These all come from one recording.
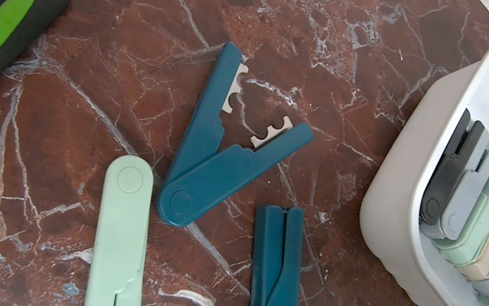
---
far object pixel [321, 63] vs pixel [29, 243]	pixel [321, 63]
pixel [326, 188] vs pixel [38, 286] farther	pixel [326, 188]
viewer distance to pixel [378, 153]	33.1 centimeters
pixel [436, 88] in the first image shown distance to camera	33.1 centimeters
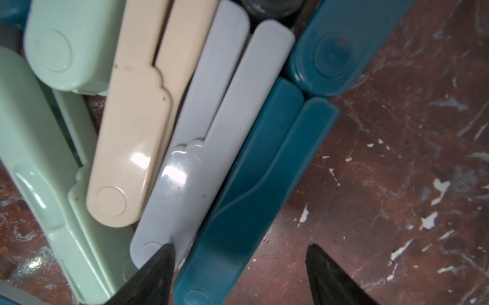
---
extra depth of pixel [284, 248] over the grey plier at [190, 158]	3.8 centimeters
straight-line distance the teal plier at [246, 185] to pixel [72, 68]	9.5 centimeters
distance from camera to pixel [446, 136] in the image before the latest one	26.1 centimeters
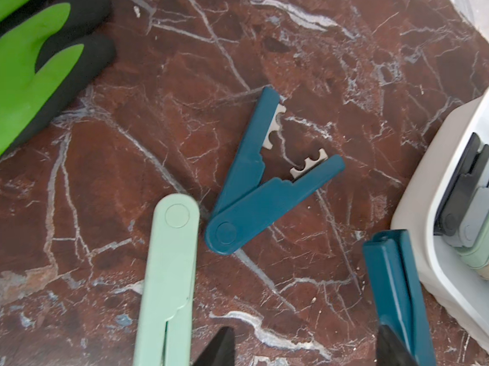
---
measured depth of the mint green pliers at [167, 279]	21.8 centimeters
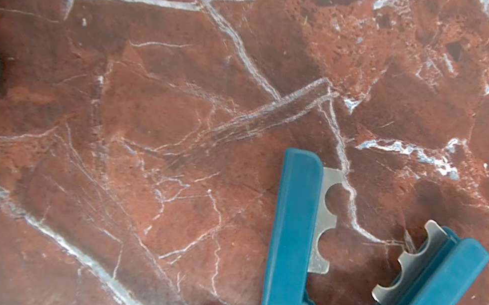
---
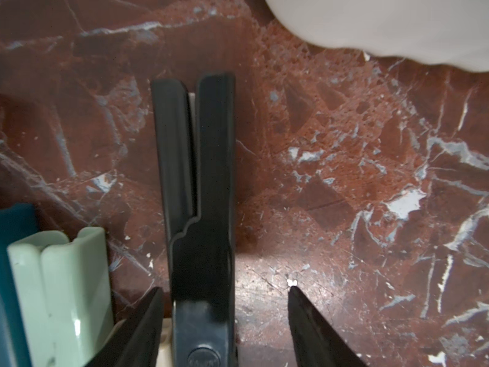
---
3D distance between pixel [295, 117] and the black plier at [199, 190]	6.5 centimeters
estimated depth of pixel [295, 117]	11.5 centimeters
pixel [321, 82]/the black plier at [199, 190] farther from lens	pixel [321, 82]
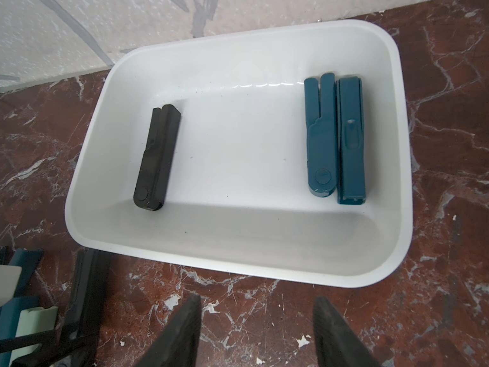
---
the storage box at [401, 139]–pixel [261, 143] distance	15.9 centimeters
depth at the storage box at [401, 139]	17.6 centimeters
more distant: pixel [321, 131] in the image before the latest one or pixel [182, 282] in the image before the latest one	pixel [321, 131] in the image before the latest one
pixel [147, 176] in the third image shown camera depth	24.8 centimeters
